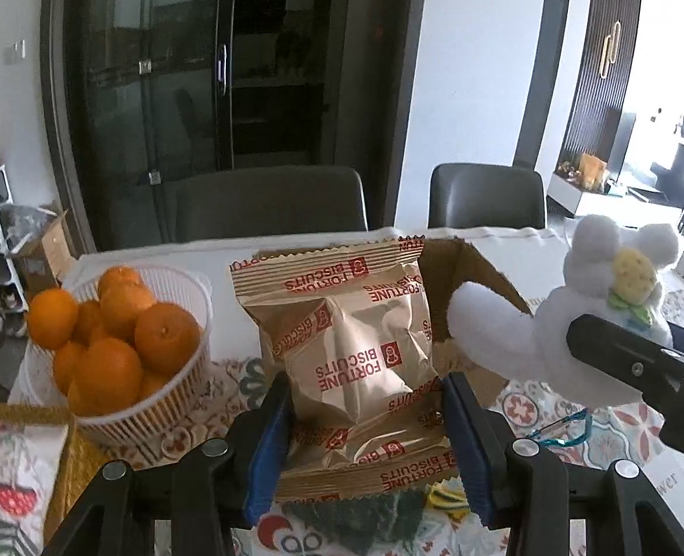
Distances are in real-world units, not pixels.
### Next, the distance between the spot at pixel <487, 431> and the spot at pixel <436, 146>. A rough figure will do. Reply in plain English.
The distance is about 1568 millimetres.

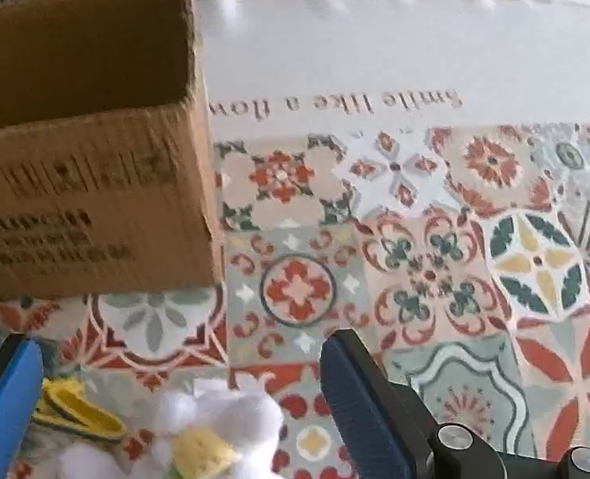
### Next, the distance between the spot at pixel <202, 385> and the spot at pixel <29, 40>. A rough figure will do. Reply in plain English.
The distance is about 258 millimetres.

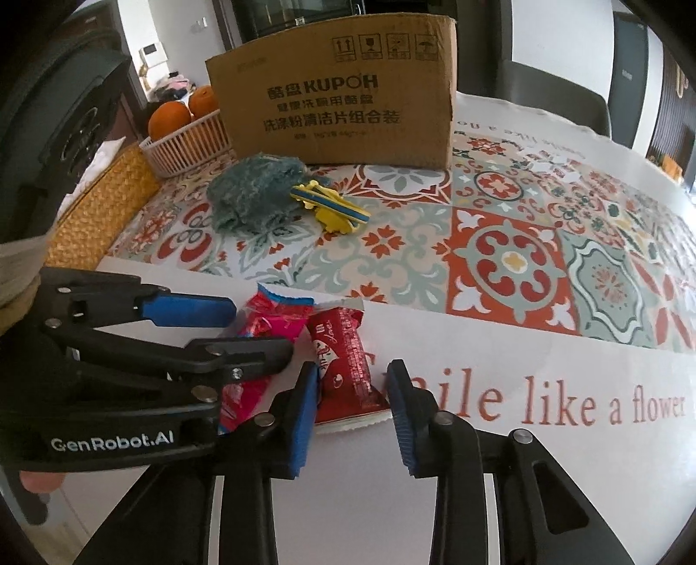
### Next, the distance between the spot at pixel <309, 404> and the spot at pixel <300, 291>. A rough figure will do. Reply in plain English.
The distance is about 87 millimetres.

